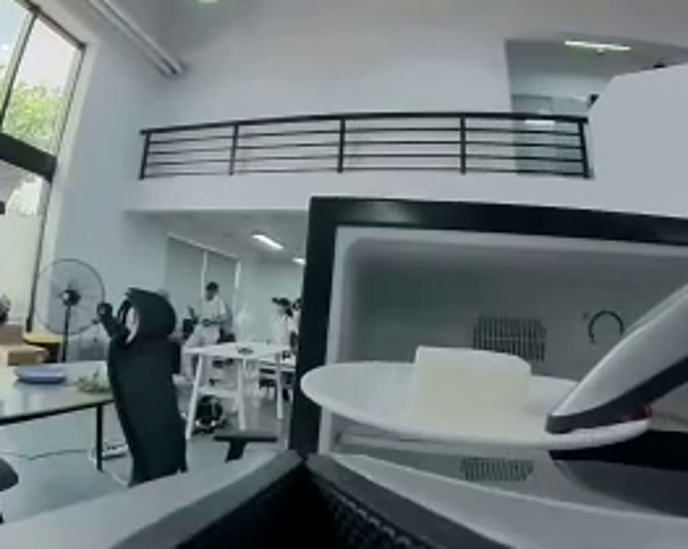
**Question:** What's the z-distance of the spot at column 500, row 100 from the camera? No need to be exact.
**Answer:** Roughly 4.26 m.

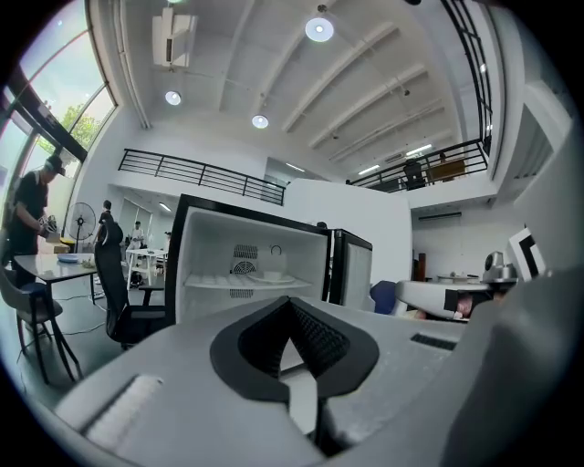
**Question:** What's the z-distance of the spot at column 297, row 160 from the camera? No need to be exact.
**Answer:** Roughly 5.24 m.

